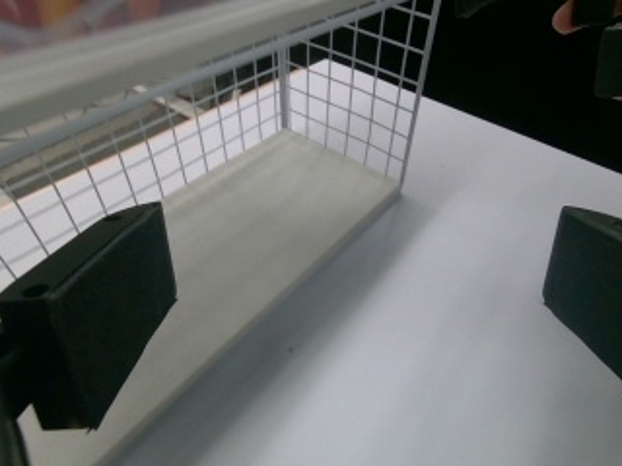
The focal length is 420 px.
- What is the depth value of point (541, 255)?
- 361 mm.
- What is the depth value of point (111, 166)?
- 429 mm.
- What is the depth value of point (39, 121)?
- 133 mm.
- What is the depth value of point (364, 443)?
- 249 mm.
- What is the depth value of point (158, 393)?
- 257 mm.
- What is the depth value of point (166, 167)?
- 429 mm.
